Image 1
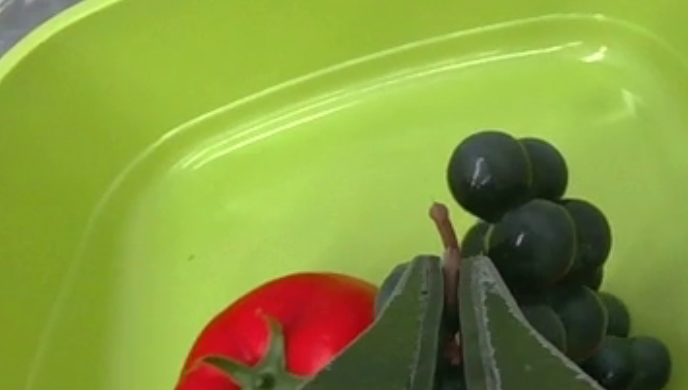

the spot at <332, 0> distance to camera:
31.9 cm
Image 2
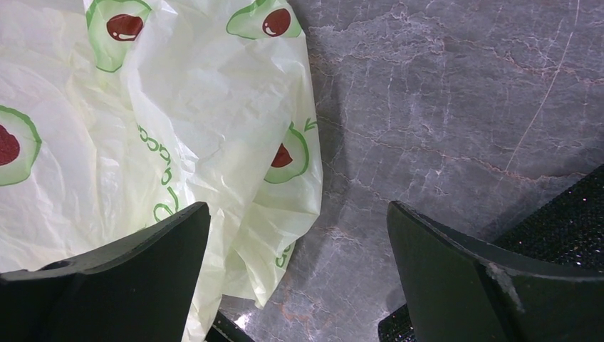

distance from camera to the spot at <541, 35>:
17.4 cm
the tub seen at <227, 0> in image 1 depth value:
31.7 cm
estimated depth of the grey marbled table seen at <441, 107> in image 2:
19.6 cm
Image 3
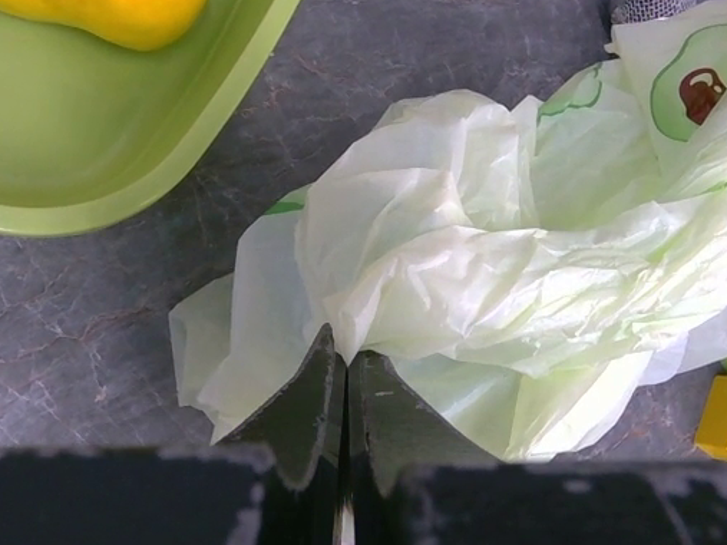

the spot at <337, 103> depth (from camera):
32.0 cm
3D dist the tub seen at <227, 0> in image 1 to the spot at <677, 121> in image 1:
17.1 cm
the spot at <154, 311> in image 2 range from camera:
9.3 cm
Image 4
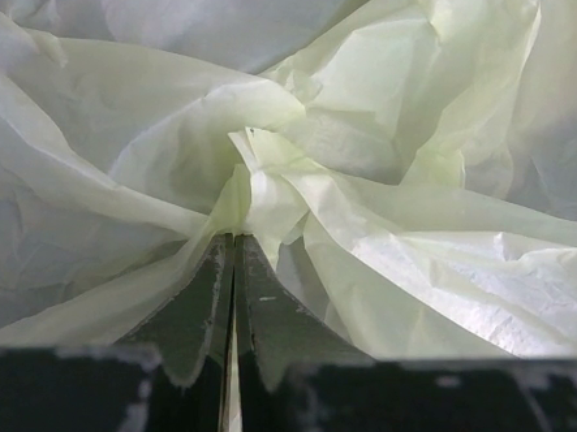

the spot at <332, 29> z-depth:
17.4 cm
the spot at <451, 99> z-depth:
19.2 cm
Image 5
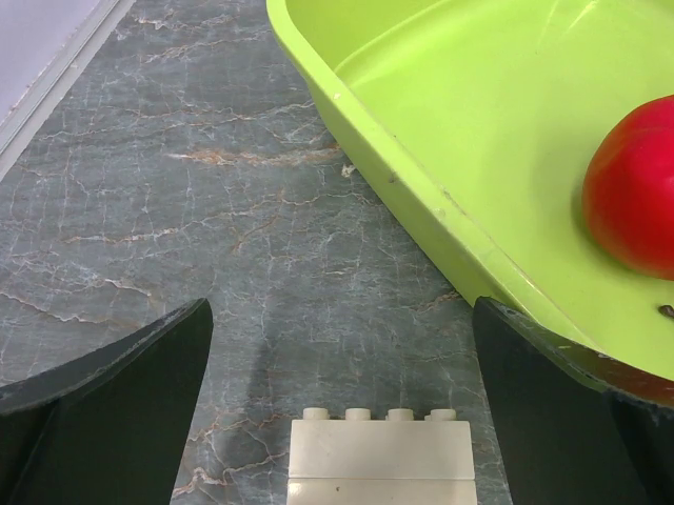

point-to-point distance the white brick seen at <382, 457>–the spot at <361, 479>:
1.0 cm
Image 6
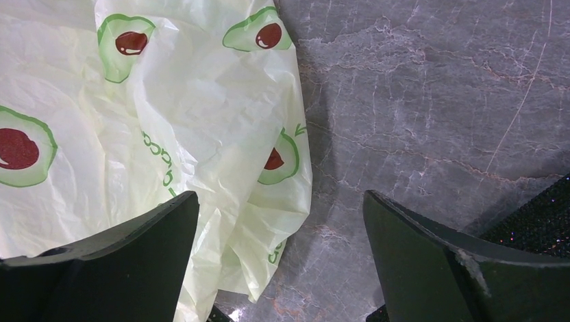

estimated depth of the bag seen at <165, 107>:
18.0 cm
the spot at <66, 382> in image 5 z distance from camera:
8.3 cm
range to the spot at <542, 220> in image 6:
15.0 cm
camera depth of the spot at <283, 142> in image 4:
16.8 cm
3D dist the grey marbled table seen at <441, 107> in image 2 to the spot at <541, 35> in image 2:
6.4 cm
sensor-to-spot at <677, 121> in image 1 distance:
29.2 cm
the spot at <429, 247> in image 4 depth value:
17.0 cm
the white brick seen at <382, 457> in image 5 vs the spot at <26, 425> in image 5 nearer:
The spot at <26, 425> in image 5
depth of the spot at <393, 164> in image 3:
14.9 cm
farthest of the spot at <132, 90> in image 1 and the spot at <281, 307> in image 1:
The spot at <132, 90> in image 1
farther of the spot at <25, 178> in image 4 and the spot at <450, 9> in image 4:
The spot at <450, 9> in image 4
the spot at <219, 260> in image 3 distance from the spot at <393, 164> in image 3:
15.8 cm
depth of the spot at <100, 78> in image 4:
14.5 cm
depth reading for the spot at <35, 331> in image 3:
25.3 cm
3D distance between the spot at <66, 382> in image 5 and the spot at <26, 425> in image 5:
2.0 cm
